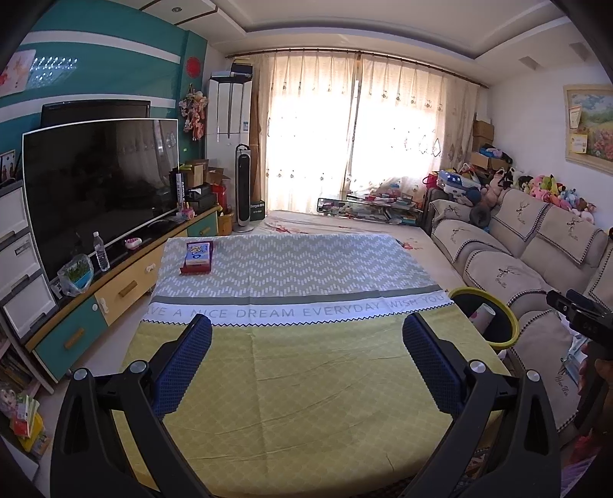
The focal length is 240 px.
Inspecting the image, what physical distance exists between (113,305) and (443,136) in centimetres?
369.9

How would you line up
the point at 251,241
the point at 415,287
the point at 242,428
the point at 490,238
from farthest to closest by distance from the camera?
the point at 490,238
the point at 251,241
the point at 415,287
the point at 242,428

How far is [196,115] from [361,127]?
1.92 m

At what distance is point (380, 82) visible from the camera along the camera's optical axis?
223.8 centimetres

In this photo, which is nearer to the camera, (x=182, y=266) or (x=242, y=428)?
(x=242, y=428)

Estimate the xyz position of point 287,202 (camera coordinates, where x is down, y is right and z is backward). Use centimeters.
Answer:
(-65.7, -22.4, -306.9)

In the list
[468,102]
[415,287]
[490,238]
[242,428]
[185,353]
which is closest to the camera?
[185,353]

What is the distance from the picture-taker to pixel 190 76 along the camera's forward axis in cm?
178.0

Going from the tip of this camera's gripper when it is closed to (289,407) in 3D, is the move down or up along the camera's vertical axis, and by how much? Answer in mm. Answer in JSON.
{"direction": "down", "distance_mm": 143}

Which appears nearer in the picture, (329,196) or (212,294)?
(212,294)

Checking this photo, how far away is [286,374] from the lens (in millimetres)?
272

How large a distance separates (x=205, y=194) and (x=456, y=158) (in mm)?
3058

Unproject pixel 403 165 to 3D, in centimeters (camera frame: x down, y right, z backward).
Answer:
(-111.0, 126.0, -266.9)

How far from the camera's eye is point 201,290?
1.363 ft

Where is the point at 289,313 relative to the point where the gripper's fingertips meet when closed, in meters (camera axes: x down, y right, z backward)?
(0.067, -0.025, -0.251)

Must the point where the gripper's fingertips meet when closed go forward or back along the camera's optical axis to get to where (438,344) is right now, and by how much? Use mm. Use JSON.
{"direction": "back", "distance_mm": 55}

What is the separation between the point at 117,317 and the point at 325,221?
84.01 inches

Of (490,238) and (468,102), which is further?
(468,102)

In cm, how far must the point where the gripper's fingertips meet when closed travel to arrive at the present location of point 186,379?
7.4

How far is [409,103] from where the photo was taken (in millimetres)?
2292

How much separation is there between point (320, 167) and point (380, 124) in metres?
0.96

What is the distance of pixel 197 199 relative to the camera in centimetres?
193.6

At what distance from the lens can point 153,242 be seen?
136.4cm

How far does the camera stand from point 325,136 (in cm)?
267.0

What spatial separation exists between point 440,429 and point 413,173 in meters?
3.05

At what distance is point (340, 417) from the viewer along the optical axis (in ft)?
0.71

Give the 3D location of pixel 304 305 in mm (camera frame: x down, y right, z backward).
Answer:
(91, 0, -404)
